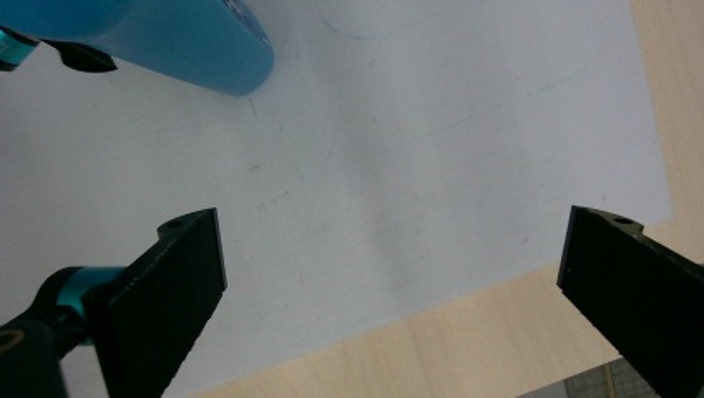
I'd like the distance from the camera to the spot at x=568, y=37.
0.24 meters.
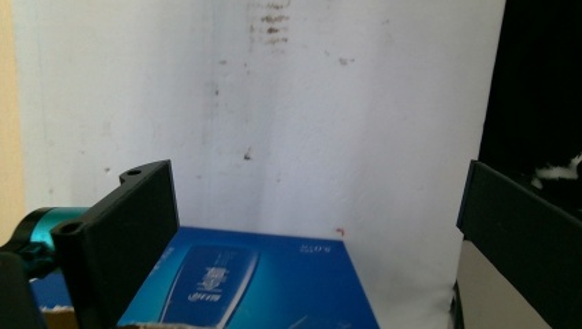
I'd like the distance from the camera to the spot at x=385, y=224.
0.34 meters.
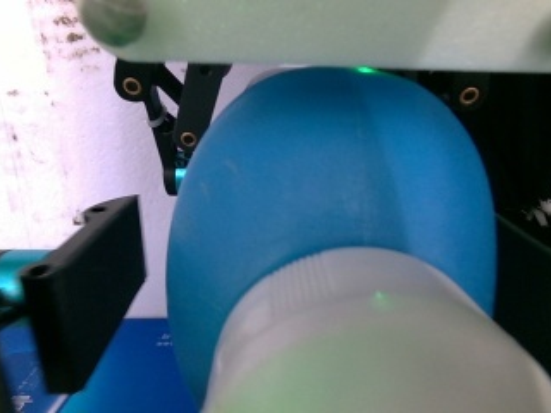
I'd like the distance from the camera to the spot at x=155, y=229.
0.29 meters.
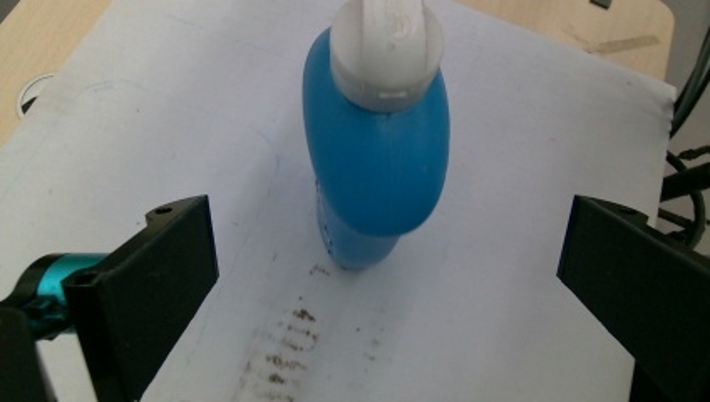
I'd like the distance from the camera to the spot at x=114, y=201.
0.27 meters.
